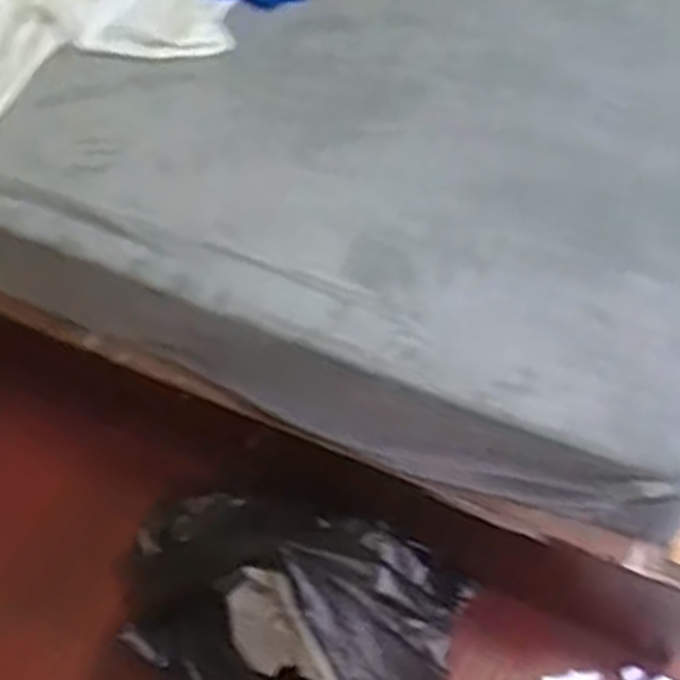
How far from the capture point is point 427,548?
1.44 meters

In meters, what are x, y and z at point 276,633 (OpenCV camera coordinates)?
(-0.081, 0.373, 1.320)

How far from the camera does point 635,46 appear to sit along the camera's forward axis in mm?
1468

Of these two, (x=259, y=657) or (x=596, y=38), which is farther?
(x=596, y=38)

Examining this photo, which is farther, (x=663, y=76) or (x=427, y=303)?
(x=663, y=76)

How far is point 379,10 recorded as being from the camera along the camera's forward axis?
1513 millimetres

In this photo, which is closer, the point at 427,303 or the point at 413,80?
the point at 427,303

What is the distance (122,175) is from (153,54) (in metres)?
0.20

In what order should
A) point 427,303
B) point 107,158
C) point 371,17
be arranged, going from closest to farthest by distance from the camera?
point 427,303 < point 107,158 < point 371,17

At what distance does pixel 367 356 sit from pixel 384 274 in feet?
0.37

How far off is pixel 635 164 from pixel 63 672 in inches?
39.42

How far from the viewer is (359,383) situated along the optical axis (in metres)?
1.26

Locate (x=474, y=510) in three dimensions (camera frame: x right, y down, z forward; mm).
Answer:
(163, 207, 1276)

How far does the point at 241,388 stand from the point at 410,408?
239mm

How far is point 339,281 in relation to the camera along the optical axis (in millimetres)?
1236

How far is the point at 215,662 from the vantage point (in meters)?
1.31

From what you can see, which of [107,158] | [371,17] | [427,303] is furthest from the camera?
[371,17]

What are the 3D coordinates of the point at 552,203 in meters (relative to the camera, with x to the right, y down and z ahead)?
(0.260, -0.167, 1.303)

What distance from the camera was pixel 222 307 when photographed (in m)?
1.21

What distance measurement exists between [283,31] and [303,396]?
1.739ft

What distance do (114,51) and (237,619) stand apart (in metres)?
0.78

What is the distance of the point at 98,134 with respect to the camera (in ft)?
4.49

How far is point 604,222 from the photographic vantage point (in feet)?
4.22
